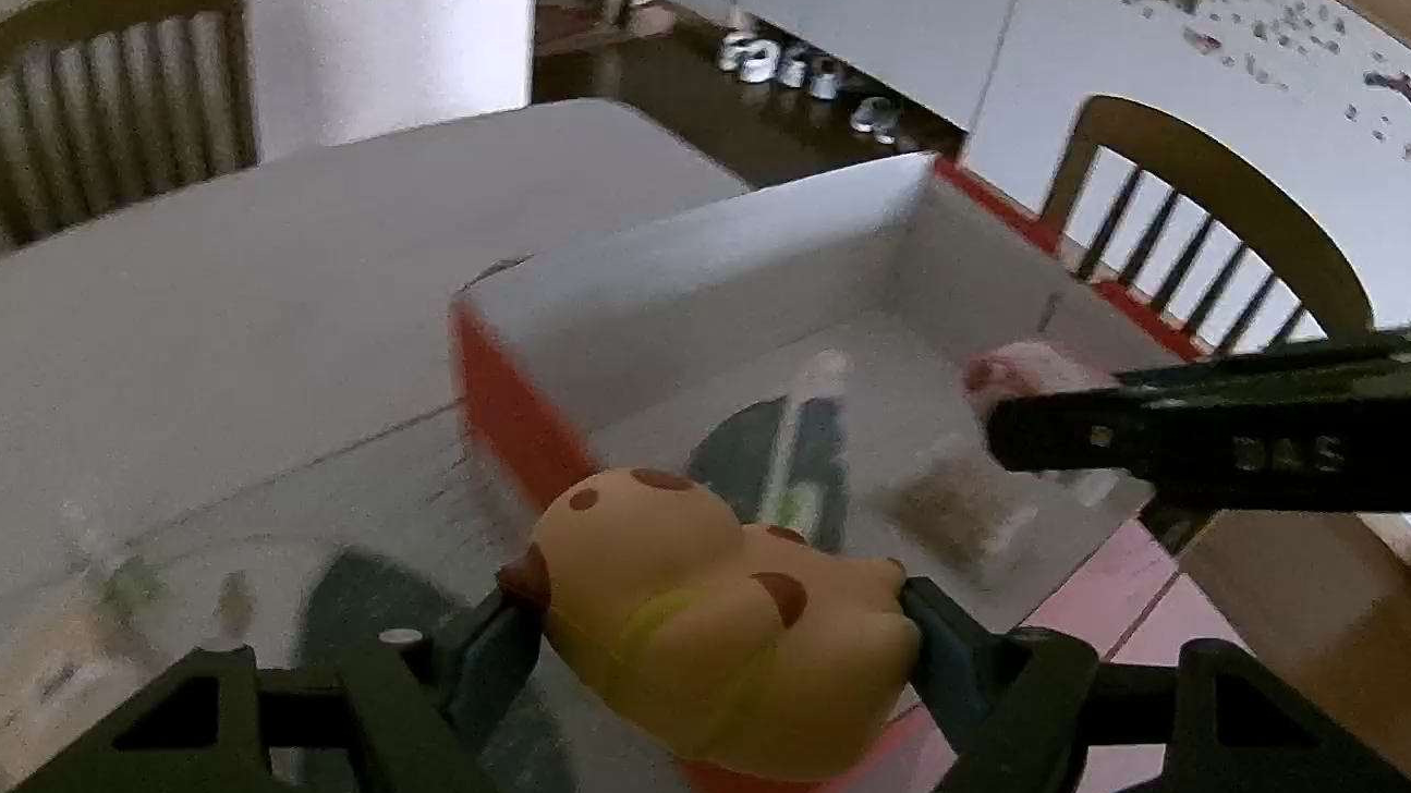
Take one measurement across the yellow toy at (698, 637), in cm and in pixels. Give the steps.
Real size ≈ 4.0 cm
Opposite edges: (659, 738), (743, 525)
Size in the image = √((743 - 659)² + (738 - 525)²) = 229 px
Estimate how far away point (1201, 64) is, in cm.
148.2
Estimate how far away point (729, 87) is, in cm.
250.1
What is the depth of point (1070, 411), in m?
0.17
